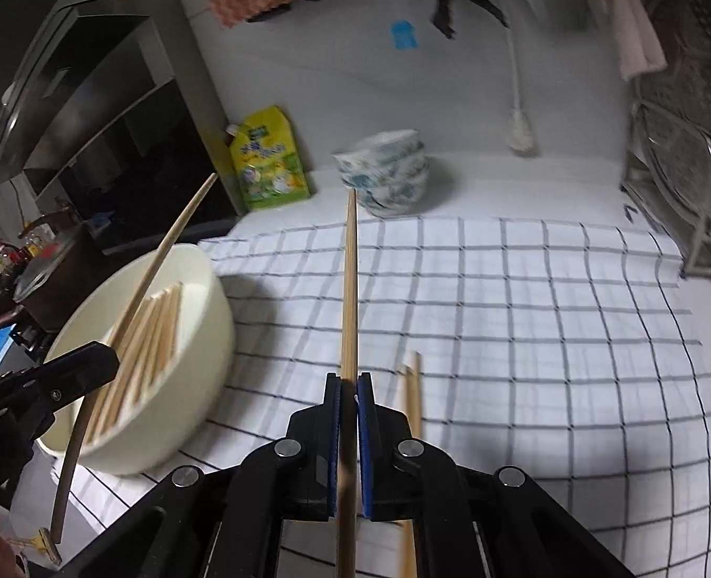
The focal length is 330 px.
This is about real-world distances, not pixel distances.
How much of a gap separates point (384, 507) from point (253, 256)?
1.341ft

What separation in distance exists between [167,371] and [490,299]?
0.28 meters

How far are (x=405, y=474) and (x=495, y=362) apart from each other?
0.19m

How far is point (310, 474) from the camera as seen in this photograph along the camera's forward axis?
6.7cm

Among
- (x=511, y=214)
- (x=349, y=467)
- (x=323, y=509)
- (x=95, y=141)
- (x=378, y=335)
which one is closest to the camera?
(x=323, y=509)

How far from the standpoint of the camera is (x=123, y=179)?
54.4 centimetres

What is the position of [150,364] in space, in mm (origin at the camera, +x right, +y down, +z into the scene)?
(-217, 77, 287)

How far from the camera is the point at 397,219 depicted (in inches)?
14.73

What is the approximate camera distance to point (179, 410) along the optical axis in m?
0.21

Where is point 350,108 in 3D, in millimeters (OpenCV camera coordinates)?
(-6, -282, 448)

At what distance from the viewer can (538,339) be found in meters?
0.24

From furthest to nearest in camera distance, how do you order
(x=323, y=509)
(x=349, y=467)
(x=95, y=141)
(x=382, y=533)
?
(x=95, y=141) > (x=382, y=533) > (x=349, y=467) > (x=323, y=509)

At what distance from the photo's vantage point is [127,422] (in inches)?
6.82

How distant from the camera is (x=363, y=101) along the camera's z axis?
436mm

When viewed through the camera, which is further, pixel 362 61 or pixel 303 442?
pixel 362 61

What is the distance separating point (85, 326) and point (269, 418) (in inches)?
12.94

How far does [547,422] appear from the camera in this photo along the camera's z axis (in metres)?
0.19

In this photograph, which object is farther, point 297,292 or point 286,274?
point 286,274

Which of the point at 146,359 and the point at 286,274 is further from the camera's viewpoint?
the point at 286,274

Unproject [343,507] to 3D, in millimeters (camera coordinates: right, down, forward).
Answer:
(-4, 72, 90)

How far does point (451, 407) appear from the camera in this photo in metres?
0.22

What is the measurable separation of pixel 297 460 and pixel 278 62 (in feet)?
1.78

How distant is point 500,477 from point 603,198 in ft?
1.61
